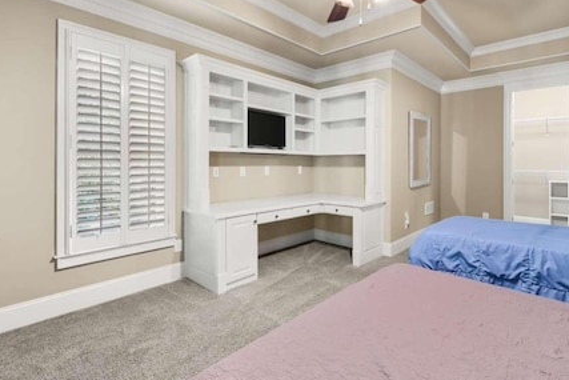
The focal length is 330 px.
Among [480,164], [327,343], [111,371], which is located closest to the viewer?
[327,343]

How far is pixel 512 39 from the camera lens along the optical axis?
4.05m

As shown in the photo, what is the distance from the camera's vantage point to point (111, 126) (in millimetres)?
2742

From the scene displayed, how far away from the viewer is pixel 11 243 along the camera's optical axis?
94.7 inches

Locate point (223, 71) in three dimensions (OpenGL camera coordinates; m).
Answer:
(-0.61, 1.21, -3.26)

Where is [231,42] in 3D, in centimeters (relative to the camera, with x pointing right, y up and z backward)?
(-58, 164, -350)

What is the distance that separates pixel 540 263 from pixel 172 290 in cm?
284

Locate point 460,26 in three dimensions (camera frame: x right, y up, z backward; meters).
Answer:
(2.09, 1.95, -3.69)

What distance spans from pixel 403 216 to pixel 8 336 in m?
4.07

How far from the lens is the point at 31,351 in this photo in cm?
219

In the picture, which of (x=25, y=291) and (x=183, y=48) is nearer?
(x=25, y=291)

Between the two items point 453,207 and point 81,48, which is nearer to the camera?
point 81,48

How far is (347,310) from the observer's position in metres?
1.40

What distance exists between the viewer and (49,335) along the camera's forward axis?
2366 millimetres

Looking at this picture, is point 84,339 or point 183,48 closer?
point 84,339

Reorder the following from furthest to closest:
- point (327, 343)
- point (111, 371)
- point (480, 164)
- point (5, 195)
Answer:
point (480, 164), point (5, 195), point (111, 371), point (327, 343)

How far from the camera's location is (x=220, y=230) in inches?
117

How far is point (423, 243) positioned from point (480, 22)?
280 cm

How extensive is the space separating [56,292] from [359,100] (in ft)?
12.4

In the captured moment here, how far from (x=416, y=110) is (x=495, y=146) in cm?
137

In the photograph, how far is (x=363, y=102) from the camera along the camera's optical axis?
14.0ft

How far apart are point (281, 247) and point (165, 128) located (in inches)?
84.8

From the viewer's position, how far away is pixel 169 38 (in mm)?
3083
